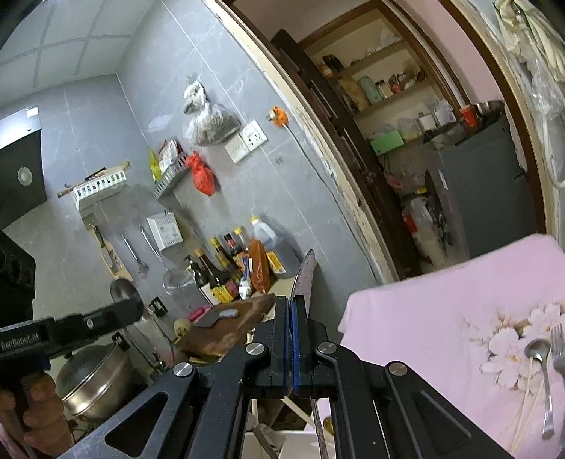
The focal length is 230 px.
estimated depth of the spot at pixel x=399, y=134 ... 1.492m.
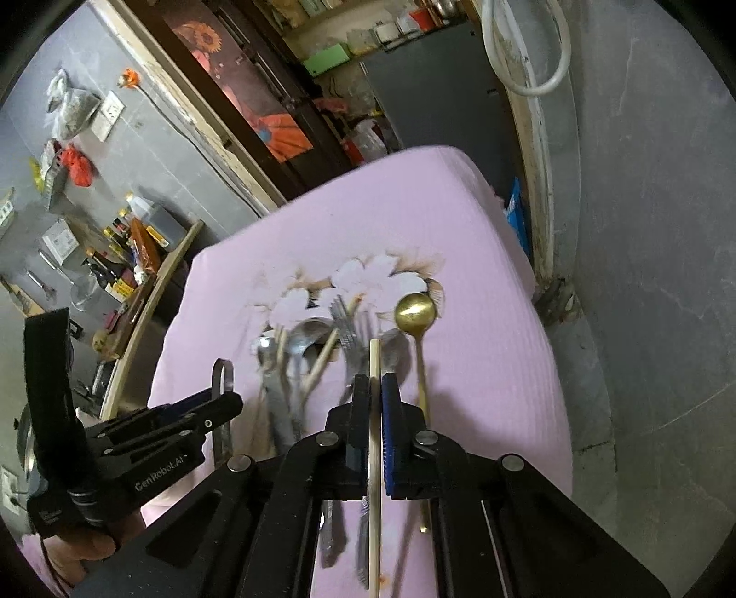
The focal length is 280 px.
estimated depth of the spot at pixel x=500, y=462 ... 0.066m.
